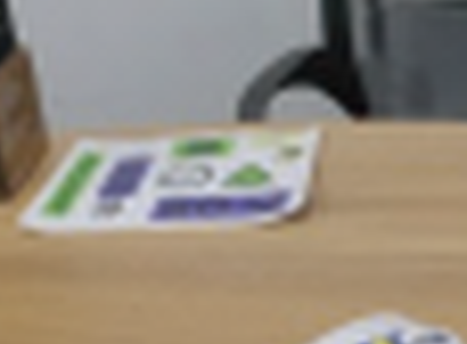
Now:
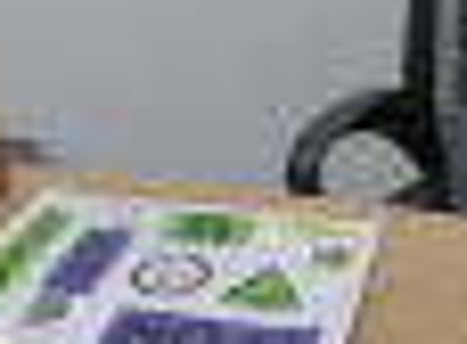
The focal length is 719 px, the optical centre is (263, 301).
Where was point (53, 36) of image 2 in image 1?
hidden
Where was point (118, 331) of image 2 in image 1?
[160, 211]
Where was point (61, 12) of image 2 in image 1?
hidden
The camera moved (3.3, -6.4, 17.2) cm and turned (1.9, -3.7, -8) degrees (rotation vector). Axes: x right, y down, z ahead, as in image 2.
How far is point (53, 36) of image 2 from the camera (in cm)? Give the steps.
Same point in image 1: hidden, so can't triangulate
Depth by eye ~ 163.3 cm
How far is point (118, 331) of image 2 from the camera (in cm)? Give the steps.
Same point in image 1: (160, 211)
Lens distortion: small
Without the rotation = (160, 211) rotated by (-1.9, 3.7, 8) degrees = (219, 225)
Parallax in y = 225 - 331 = -106 px
Pixels from centre = 225 - 301 = -76 px
Depth = (focal length * move down - pixels from centre * move ahead) / parallax = (719 * (-6.4) - (-76) * 17.2) / (-106) = (-4601.6 - (-1307.2)) / (-106) = -3294.4 / (-106) = 31.1 cm
